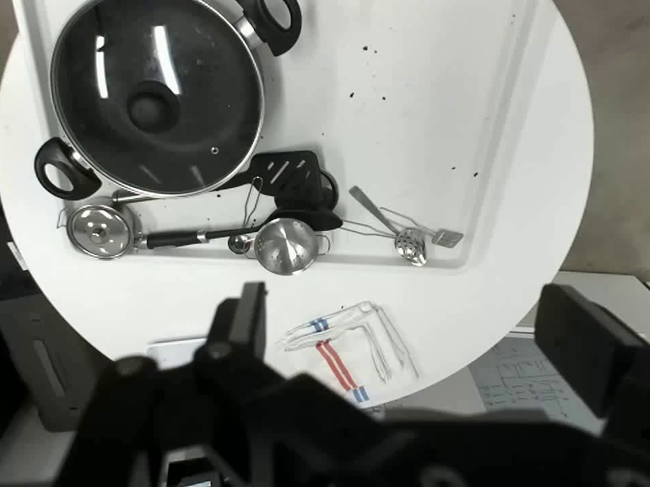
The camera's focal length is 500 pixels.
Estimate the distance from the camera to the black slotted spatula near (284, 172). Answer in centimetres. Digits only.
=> 69.8
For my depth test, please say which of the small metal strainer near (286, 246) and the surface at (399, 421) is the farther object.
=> small metal strainer near (286, 246)
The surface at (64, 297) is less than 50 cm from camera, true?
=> No
